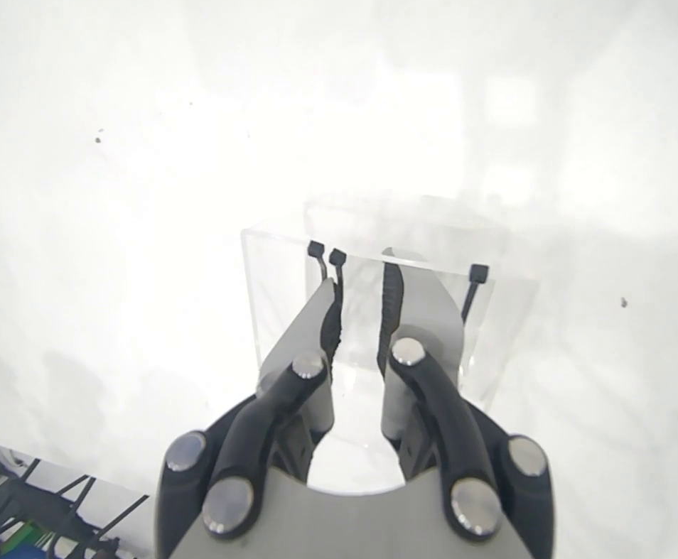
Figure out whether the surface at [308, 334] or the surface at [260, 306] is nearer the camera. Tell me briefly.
The surface at [308, 334] is the nearer one.
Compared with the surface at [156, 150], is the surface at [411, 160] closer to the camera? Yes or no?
yes
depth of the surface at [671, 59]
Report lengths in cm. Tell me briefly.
The surface at [671, 59] sits about 7.2 centimetres away.
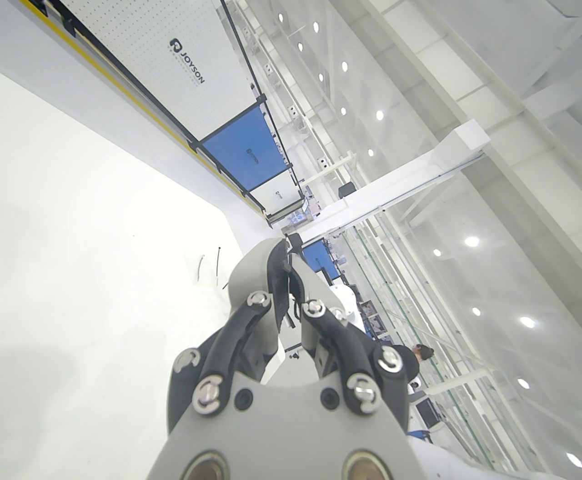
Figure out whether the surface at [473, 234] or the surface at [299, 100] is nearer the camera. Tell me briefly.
The surface at [473, 234] is the nearer one.
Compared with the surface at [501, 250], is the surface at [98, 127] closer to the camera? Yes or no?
yes
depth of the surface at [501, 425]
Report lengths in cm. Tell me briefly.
The surface at [501, 425] sits about 353.7 centimetres away.
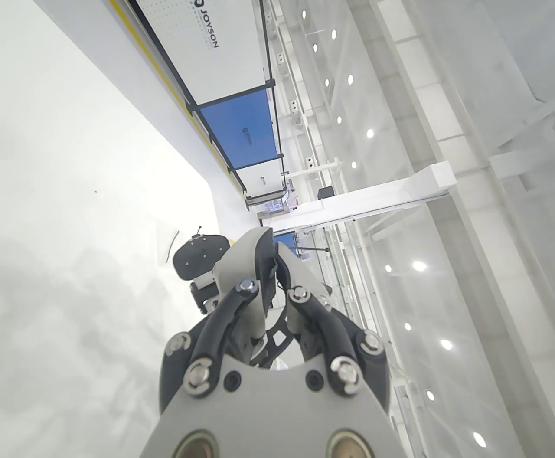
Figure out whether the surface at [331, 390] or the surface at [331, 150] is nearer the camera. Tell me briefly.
The surface at [331, 390] is the nearer one.
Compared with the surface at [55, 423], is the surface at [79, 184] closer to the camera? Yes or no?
no
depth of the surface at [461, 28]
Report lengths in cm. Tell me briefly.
The surface at [461, 28] sits about 244.7 centimetres away.
